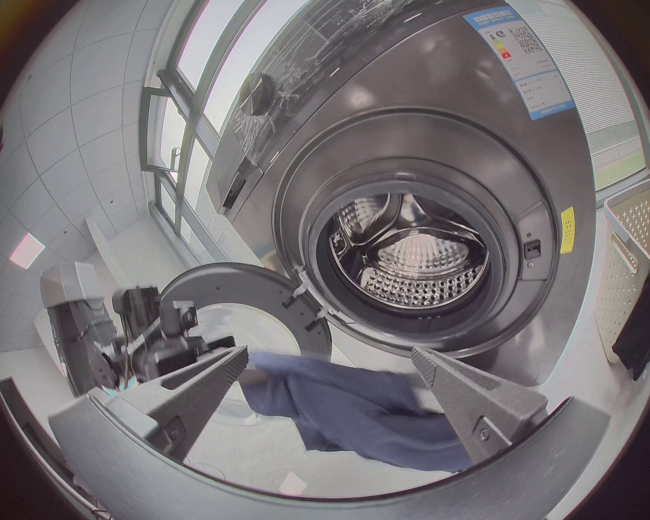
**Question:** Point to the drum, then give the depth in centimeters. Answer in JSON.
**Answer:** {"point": [412, 256], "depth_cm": 54}

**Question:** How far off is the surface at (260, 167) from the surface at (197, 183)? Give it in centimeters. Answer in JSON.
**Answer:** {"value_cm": 222}

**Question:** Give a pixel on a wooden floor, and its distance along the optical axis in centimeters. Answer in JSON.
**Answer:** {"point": null, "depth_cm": null}

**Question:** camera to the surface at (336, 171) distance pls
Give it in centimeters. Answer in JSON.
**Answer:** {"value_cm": 20}

